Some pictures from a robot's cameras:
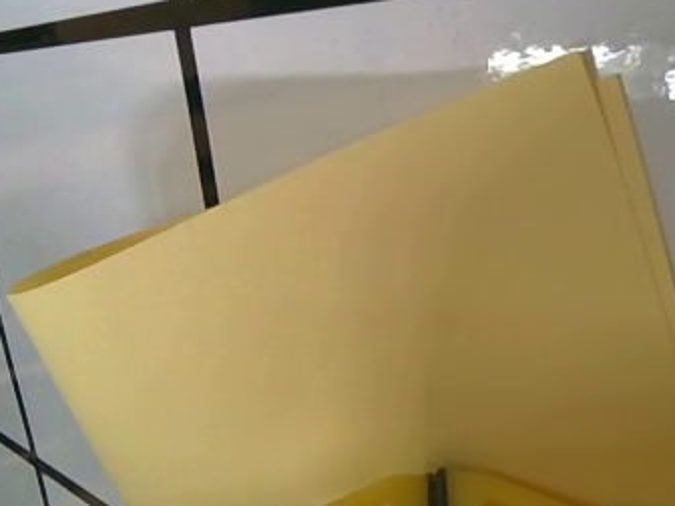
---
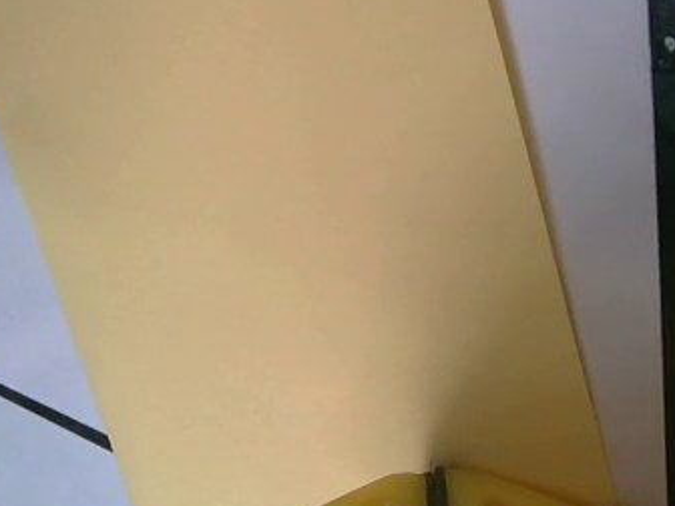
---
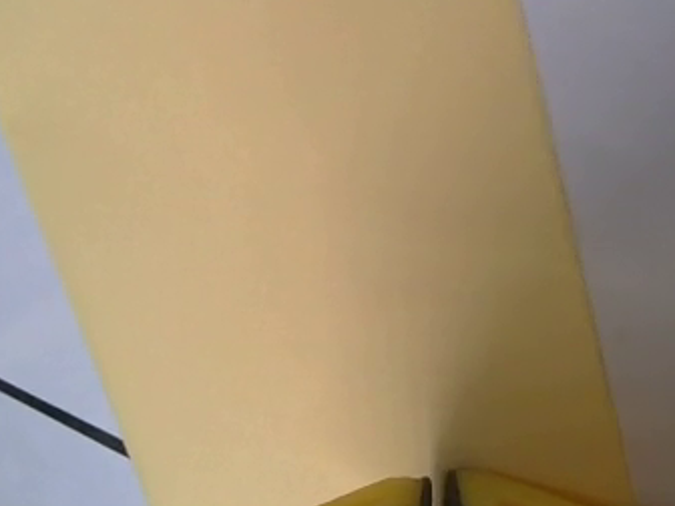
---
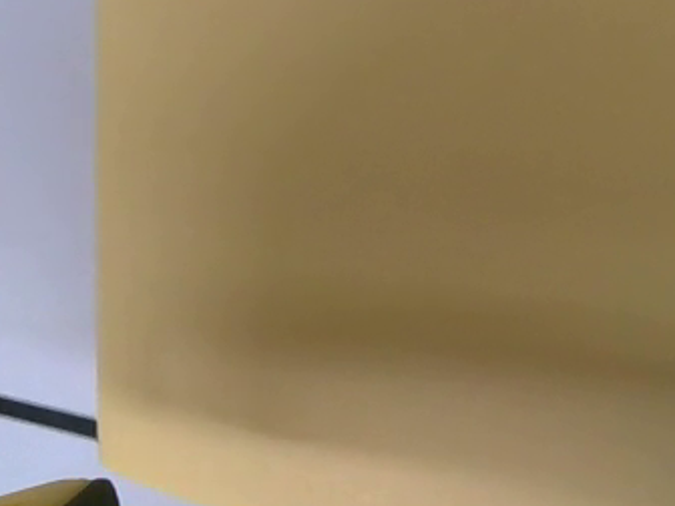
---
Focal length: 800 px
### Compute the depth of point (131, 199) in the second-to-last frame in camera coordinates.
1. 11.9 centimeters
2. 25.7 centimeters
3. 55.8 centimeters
1

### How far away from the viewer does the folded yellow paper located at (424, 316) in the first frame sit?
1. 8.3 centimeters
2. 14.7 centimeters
1

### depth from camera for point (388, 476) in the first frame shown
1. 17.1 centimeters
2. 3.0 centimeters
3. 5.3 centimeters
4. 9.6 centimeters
4

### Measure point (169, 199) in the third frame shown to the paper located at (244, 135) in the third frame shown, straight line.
2.1 centimeters.

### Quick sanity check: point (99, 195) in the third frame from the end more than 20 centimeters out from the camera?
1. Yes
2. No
2

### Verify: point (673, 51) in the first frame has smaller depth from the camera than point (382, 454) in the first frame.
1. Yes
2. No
1

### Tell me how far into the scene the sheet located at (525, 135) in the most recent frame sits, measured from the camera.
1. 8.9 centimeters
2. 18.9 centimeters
1

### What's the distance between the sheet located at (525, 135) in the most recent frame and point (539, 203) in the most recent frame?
0.8 centimeters.

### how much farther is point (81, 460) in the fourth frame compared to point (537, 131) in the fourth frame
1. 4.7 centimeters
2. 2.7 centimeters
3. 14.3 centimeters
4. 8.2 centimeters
1

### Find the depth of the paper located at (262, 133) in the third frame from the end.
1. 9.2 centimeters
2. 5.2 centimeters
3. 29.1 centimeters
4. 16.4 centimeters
1

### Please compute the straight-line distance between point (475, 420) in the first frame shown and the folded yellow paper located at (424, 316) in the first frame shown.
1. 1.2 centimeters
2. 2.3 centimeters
1

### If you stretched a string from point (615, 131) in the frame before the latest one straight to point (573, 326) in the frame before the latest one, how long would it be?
2.0 centimeters.

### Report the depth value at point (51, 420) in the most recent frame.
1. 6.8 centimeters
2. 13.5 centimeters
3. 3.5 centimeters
2

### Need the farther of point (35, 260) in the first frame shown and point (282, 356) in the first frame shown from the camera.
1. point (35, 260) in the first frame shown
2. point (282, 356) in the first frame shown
1

